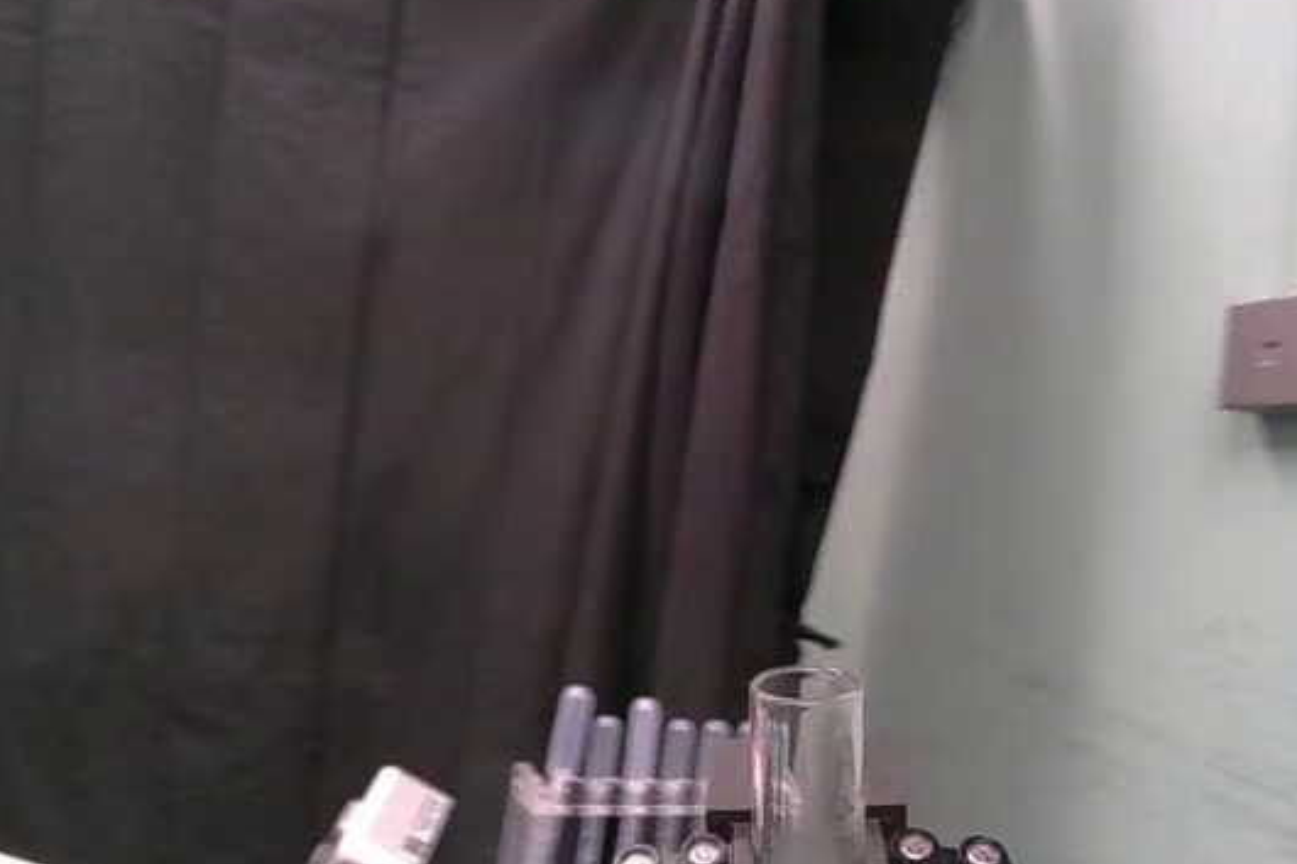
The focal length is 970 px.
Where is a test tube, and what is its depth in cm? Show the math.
Position in the image: (818, 799)
Opposite edges: (754, 817), (862, 814)
Span in the image = sqrt((862 - 754)^2 + (817 - 814)^2) = 108 px
True span ≈ 1.6 cm
Depth = focal length * true span / span in the image = 970 * 1.6 / 108 = 14.4 cm
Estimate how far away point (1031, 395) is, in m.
1.087
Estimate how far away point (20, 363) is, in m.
1.096
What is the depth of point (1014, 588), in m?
1.063
